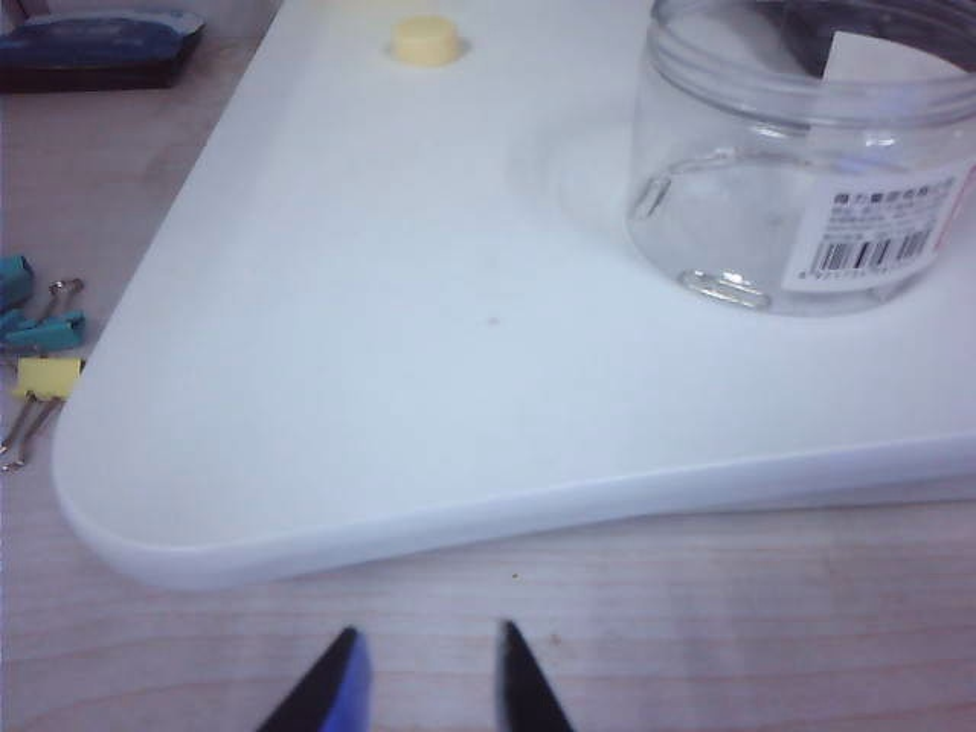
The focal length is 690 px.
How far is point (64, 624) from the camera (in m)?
0.204
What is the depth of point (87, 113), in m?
0.445
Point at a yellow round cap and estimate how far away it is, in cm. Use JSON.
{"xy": [424, 40], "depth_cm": 33.4}
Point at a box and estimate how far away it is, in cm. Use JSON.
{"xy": [809, 153], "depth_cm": 17.2}
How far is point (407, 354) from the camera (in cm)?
19.9
